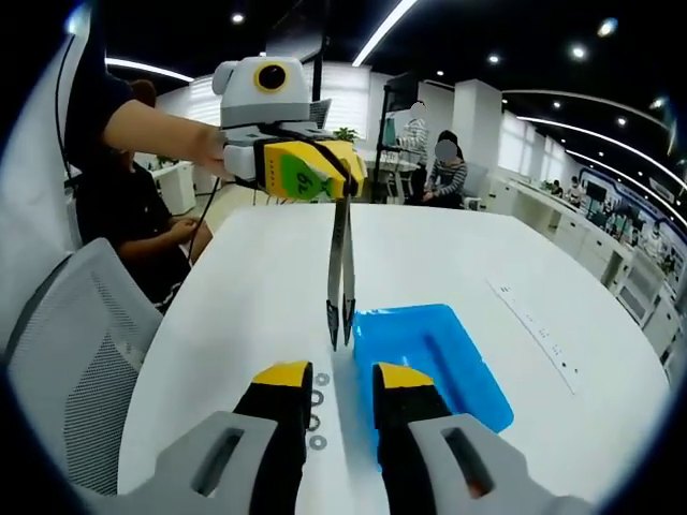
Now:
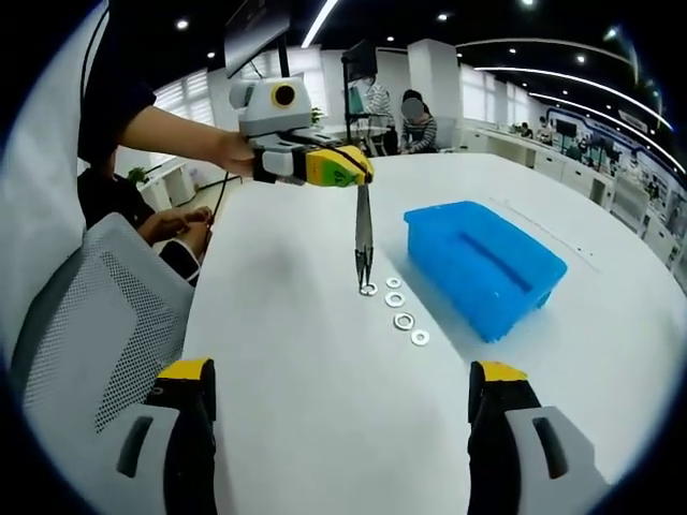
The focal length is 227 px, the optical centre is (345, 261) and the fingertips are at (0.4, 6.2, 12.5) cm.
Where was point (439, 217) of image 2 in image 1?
[398, 320]
